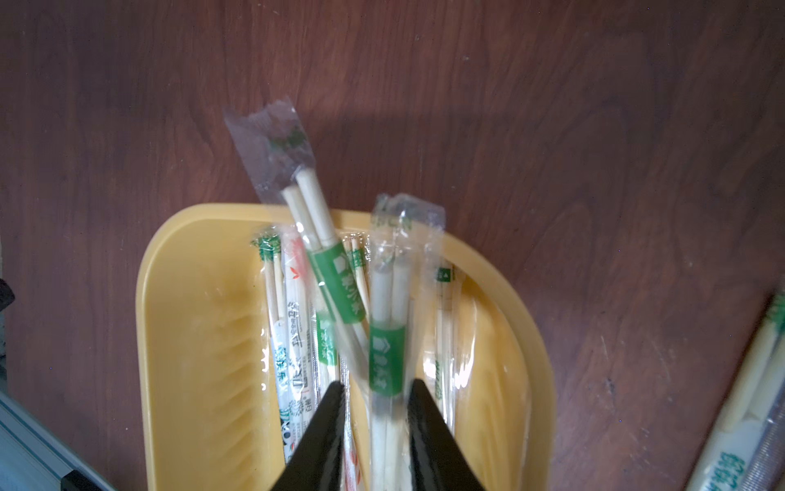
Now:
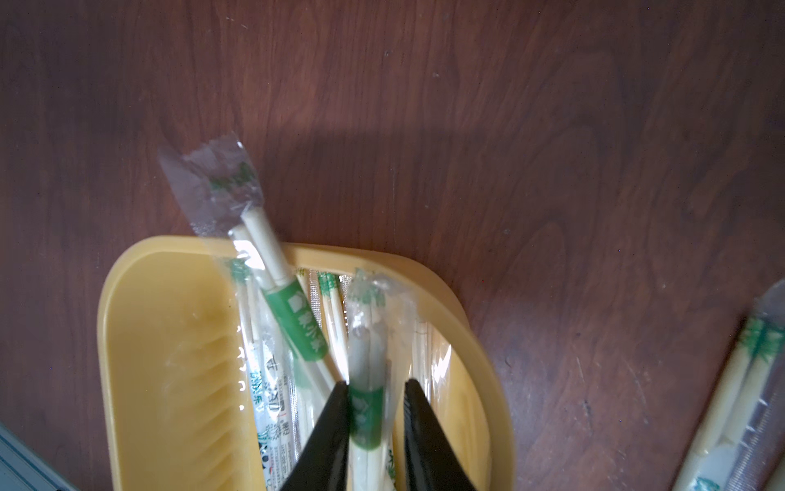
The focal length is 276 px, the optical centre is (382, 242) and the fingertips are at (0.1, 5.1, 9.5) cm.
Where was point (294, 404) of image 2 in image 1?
[318, 380]
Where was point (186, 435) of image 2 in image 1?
[210, 409]
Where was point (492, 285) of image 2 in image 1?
[517, 264]
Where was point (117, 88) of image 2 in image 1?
[147, 73]
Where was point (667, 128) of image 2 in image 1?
[697, 108]
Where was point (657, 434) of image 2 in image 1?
[681, 412]
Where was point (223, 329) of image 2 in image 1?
[247, 309]
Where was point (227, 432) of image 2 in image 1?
[248, 410]
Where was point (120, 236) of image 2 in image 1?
[145, 217]
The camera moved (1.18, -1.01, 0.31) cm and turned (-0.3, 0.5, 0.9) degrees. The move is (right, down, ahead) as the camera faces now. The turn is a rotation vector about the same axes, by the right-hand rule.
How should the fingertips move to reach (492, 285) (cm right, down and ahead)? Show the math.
Same point in image 1: (517, 264)
Lens distortion: small
Without the rotation = (517, 264) rotated by (0.3, -0.5, -0.9) degrees = (514, 260)
Parallax in y = 260 - 285 = -25 px
Pixels from centre = 260 - 242 = 18 px
Depth = (focal length * move down - pixels from centre * move ahead) / parallax = (276 * (-1.01) - 18 * 0.31) / (-25) = (-278.76 - 5.58) / (-25) = -284.34 / (-25) = 11.4 cm
Right of the camera: about 4.5 cm
Down from the camera: about 1.6 cm
Offset = (right, down, depth) - fingertips = (4.5, 1.6, 11.4) - (0.1, 5.1, 9.5) = (4.4, -3.5, 1.9) cm
Between the fingers? no
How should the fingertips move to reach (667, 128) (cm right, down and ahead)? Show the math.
Same point in image 1: (697, 108)
Lens distortion: small
Without the rotation = (697, 108) rotated by (0.3, -0.5, -0.9) degrees = (690, 103)
Parallax in y = 103 - 128 = -25 px
Pixels from centre = 103 - 242 = -139 px
Depth = (focal length * move down - pixels from centre * move ahead) / parallax = (276 * (-1.01) - (-139) * 0.31) / (-25) = (-278.76 - (-43.09)) / (-25) = -235.67 / (-25) = 9.4 cm
Right of the camera: about 9.8 cm
Down from the camera: about -3.7 cm
Offset = (right, down, depth) - fingertips = (9.8, -3.7, 9.4) - (0.1, 5.1, 9.5) = (9.7, -8.8, -0.1) cm
Between the fingers? no
